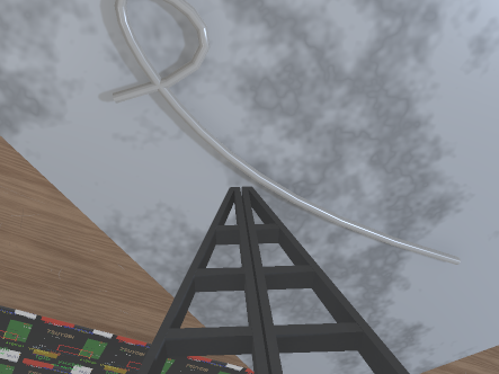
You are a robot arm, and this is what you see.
- Which side of the fingers is point column 17, row 35 on, and how far over (millimetres)?
= 112 left
- Distance the end effector must still advance to draw level with point column 493, row 338 (millimetres)? Digits only.
= 93
- how far forward along the approach axis is point column 154, row 91 relative to the finger tips
Report lengths in millimetres. Digits only.
= 83
- In gripper terms, how much left/right and up/down until the tool tip points at point column 154, row 91 (millimetres)?
= 42 left and 9 up
- Estimate the vertical offset, in the tool frame, from the end-effector axis to point column 17, row 35. Report lengths in millimetres.
= 40 up
- Tell me how to nudge the arm so it's aiming right at point column 493, row 338. Report lengths in millimetres.
= 262 right and 246 down
- Teleop check — nudging the hand 48 mm forward, would it still be short of point column 17, row 35? Answer yes or no.
= Yes
